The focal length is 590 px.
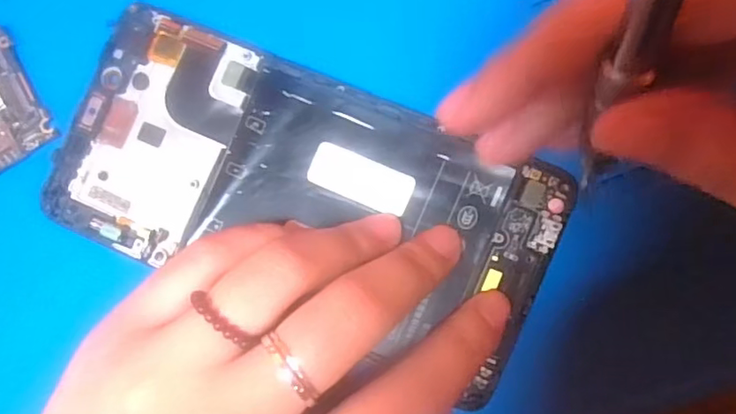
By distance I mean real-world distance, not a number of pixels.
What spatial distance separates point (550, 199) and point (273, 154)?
81 millimetres

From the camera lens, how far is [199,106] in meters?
0.180

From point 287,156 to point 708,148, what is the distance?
109 mm

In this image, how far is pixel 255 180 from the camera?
0.577ft

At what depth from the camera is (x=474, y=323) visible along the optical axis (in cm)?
15.6

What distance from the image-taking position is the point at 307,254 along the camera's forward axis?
0.136 meters

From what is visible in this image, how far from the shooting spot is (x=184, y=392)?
0.122 meters

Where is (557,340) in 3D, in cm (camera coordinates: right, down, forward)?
(5.6, 4.0, 17.6)

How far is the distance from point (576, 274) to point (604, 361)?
2.6 cm

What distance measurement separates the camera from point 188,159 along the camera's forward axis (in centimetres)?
17.9

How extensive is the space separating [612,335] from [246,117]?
4.93 inches

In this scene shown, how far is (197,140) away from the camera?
0.588 feet

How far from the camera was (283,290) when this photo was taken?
0.131 m

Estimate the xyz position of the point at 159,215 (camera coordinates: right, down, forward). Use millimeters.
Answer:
(-64, 3, 178)

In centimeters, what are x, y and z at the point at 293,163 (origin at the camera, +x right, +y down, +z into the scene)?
(-2.2, -1.3, 17.6)

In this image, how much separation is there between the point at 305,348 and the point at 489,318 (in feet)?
0.189

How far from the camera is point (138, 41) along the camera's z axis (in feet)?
0.597
